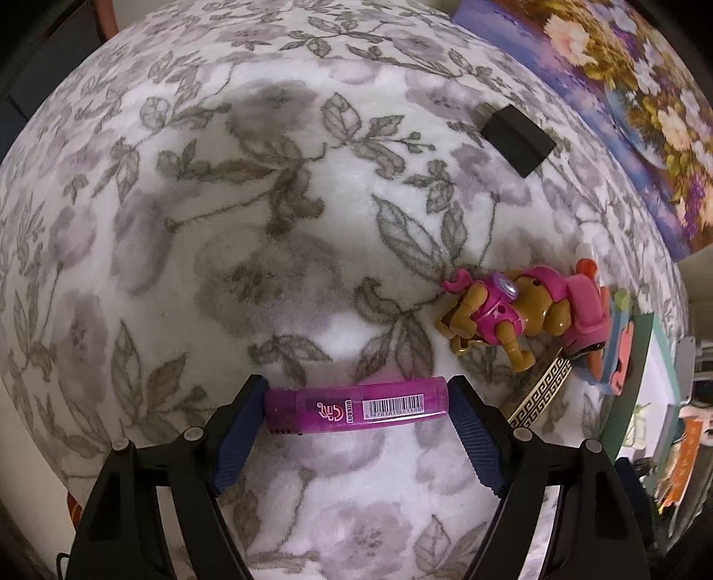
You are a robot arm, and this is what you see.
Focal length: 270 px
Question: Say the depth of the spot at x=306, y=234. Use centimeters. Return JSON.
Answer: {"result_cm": 13}

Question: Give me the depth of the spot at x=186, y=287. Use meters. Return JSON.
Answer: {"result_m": 0.12}

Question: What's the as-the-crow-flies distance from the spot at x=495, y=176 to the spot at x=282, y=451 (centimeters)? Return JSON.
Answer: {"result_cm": 21}

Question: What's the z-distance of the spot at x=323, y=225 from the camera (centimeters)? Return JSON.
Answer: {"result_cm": 13}

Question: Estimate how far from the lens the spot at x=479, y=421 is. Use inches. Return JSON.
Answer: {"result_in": 3}

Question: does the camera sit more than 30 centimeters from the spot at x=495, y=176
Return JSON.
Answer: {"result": false}

